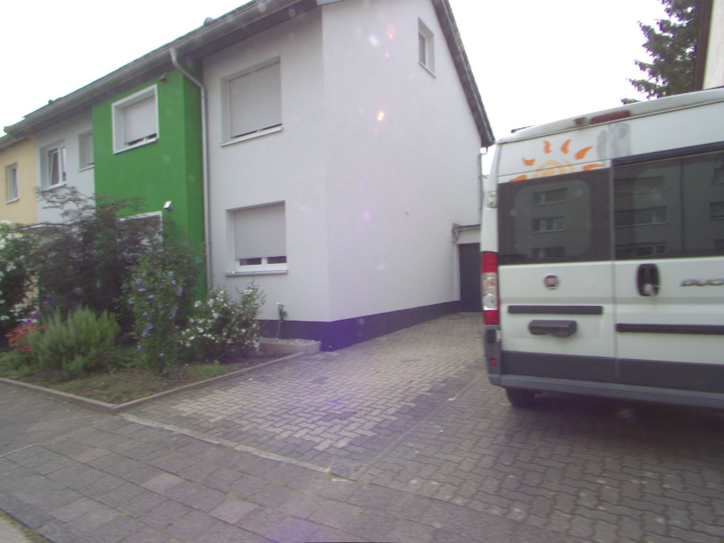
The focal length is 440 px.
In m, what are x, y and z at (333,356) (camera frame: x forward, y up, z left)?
(7.54, -1.40, 0.49)

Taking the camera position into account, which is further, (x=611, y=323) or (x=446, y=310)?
(x=446, y=310)

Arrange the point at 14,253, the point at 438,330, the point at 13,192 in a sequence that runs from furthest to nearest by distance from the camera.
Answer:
1. the point at 13,192
2. the point at 438,330
3. the point at 14,253

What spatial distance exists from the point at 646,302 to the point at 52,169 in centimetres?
1622

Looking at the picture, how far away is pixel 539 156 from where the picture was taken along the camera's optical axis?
3.71m

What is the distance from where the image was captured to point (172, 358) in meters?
6.43

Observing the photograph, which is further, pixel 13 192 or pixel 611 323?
pixel 13 192

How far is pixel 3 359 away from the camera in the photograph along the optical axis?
7.16 m

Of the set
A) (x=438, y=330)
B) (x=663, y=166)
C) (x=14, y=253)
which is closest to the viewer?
(x=663, y=166)

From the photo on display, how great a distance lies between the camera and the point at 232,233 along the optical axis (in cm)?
942

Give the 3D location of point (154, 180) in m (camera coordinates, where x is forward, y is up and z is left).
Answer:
(9.75, 1.94, 4.61)

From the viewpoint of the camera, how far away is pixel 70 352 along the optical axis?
6352 millimetres

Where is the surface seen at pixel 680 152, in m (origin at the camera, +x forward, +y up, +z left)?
(3.15, 0.79, -2.18)

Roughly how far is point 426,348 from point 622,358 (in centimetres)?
483

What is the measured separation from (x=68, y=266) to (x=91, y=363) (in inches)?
103

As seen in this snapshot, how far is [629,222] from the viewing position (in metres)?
3.31

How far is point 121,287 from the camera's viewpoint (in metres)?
8.37

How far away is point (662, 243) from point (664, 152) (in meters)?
0.64

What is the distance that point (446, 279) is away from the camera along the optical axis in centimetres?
1289

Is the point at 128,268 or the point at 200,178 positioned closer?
the point at 128,268

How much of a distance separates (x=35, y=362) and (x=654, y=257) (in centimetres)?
838

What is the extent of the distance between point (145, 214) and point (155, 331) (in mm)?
4791

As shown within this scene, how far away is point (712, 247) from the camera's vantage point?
3014 millimetres
